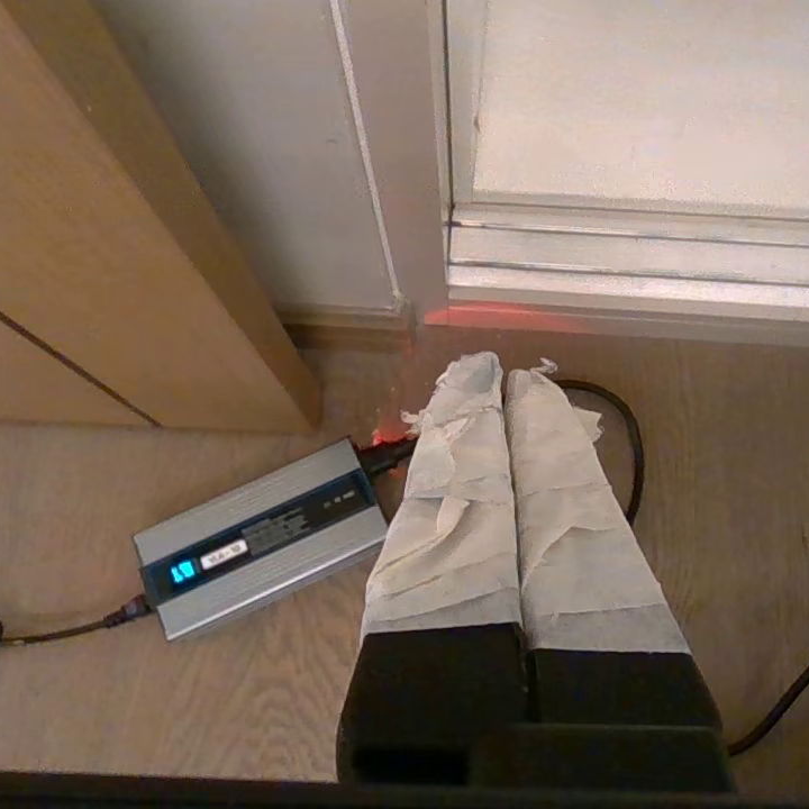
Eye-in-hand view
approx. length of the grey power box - 0.222 meters
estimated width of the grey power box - 0.107 meters
